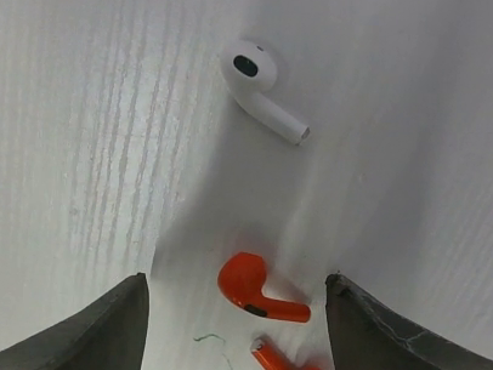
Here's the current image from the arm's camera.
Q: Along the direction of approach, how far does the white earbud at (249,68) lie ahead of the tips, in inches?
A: 0.9 in.
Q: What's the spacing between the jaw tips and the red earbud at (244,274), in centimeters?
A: 0.5 cm.
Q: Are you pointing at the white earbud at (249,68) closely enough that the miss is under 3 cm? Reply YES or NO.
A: NO.
